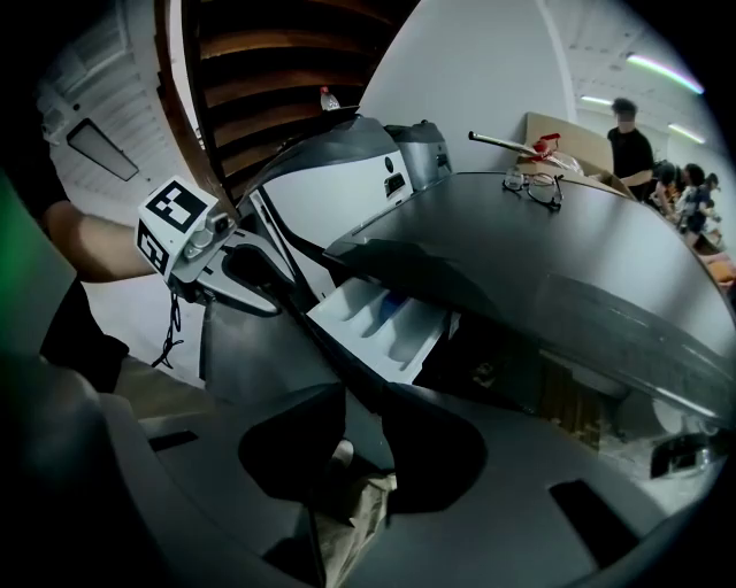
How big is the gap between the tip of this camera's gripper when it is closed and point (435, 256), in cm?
12.8

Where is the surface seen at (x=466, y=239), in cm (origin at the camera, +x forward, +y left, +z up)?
(16.3, -10.6, 6.0)

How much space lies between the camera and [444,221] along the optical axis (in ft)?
0.685

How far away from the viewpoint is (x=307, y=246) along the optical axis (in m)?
0.530

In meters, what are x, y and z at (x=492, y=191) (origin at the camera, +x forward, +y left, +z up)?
(0.252, -0.239, 0.197)

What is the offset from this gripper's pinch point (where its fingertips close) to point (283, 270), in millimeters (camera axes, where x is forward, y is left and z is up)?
(115, 103, 88)

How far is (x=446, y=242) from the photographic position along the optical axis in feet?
0.553

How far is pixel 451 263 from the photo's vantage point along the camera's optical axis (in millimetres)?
142

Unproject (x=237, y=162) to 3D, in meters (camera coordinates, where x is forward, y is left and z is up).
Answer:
(0.901, 0.923, 0.973)

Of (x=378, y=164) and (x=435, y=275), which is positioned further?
(x=378, y=164)

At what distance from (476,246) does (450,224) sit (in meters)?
0.063

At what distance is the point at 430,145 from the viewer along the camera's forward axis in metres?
0.760

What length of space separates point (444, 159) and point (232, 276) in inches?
50.39

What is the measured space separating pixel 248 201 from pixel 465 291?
0.713 m

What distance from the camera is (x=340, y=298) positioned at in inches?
8.90

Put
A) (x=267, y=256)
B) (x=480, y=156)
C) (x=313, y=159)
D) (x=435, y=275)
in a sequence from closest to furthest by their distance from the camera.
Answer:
(x=435, y=275), (x=267, y=256), (x=313, y=159), (x=480, y=156)

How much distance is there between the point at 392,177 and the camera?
495 millimetres

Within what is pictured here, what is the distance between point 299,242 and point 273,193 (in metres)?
0.173

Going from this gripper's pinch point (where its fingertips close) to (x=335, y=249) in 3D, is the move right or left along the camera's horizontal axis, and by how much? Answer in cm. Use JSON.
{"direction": "left", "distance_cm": 3.6}

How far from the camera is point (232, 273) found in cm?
18.9

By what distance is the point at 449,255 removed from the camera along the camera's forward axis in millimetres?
152

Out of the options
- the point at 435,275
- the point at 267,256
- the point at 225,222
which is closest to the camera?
the point at 435,275

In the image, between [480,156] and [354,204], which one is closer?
[354,204]

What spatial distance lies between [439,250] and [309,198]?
399mm

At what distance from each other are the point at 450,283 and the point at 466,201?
213mm

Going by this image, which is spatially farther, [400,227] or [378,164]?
[378,164]
